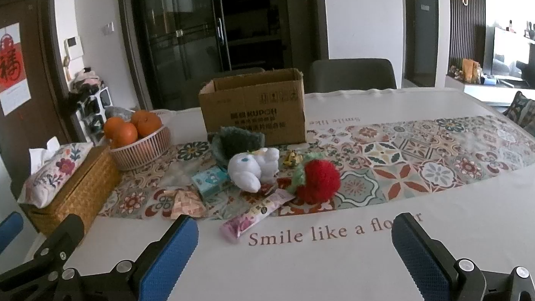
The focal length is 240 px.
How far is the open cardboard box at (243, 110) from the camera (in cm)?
55.6
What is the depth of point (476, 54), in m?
2.265
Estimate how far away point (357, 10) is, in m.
1.433
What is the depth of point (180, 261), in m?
0.087
